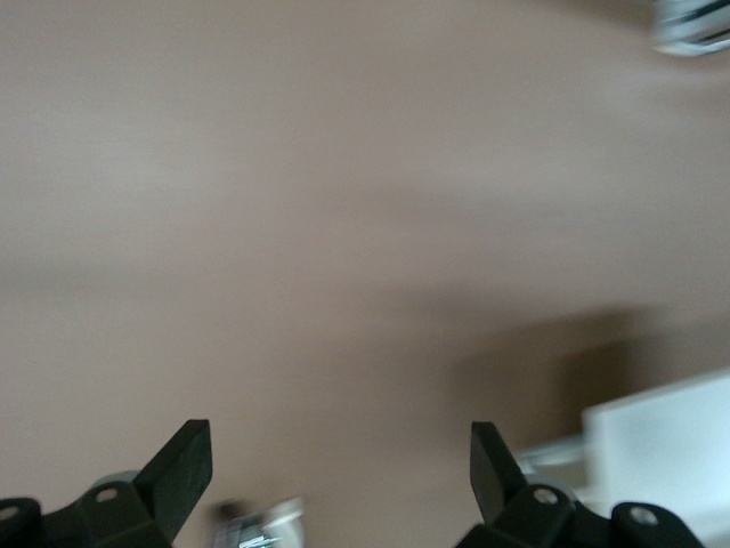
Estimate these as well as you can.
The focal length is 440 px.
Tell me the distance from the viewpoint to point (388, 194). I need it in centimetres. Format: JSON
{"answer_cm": 45.5}
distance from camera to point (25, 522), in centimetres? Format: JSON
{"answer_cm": 9.6}
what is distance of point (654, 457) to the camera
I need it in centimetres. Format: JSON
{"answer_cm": 38.3}
